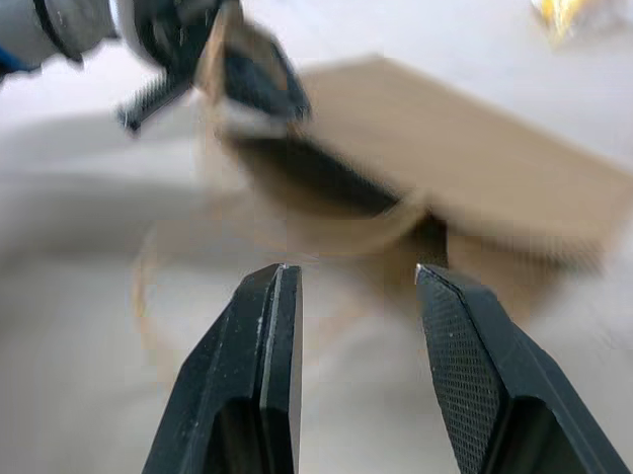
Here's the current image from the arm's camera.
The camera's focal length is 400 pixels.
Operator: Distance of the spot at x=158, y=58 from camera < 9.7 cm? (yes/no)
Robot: No
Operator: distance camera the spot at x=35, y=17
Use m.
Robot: Around 0.223 m
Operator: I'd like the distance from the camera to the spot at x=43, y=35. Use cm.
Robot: Around 23.0 cm
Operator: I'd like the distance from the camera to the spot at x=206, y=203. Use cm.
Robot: Around 28.2 cm
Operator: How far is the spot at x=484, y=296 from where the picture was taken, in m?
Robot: Around 0.075 m
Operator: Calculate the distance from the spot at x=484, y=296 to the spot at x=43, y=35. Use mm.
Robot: Around 279 mm
